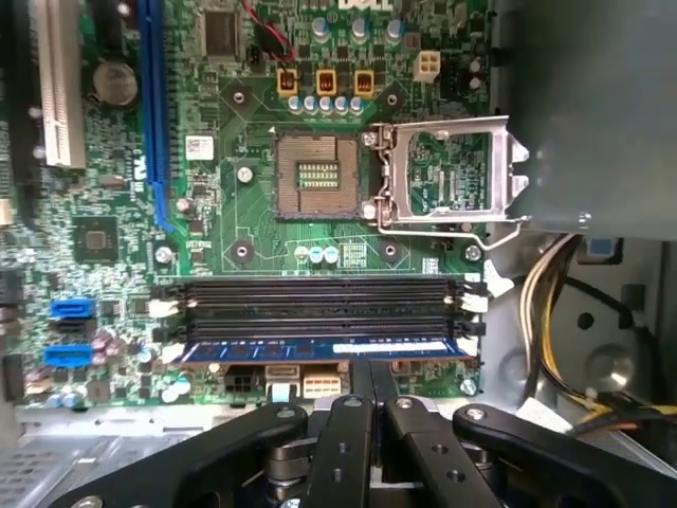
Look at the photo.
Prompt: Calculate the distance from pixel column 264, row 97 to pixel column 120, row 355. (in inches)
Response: 6 in

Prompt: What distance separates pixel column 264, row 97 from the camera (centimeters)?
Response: 20 cm

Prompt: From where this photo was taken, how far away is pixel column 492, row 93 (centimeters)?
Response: 21 cm

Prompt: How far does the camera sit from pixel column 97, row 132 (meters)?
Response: 0.20 m

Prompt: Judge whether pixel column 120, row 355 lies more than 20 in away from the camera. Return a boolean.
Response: false

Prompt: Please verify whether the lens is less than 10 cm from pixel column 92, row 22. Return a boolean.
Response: false

